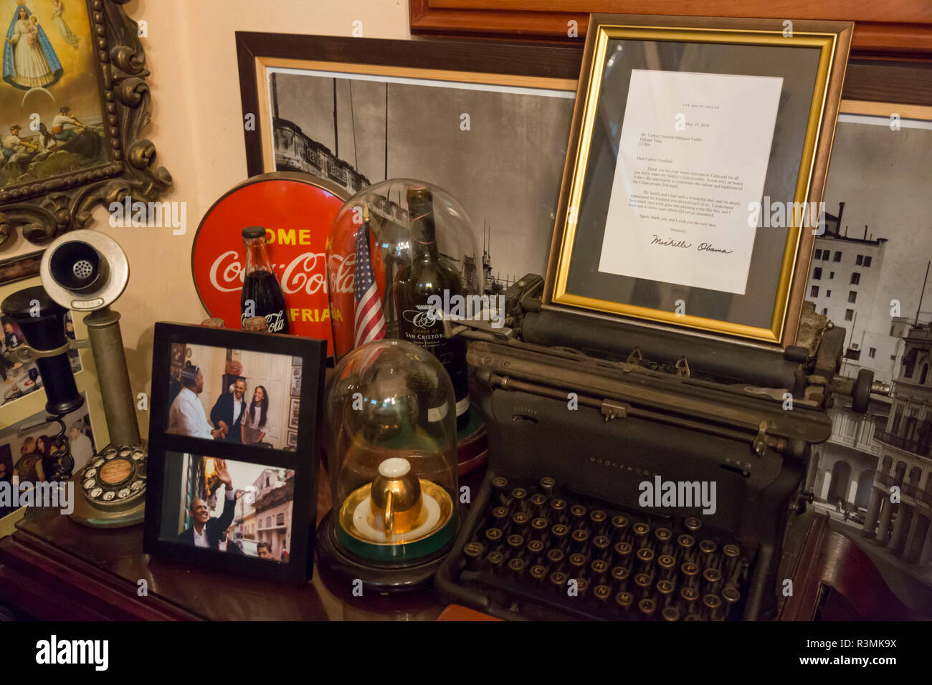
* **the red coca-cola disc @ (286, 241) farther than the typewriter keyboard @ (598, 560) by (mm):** 296
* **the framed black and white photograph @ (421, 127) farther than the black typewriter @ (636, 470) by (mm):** 274
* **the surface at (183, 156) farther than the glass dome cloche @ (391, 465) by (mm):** 436
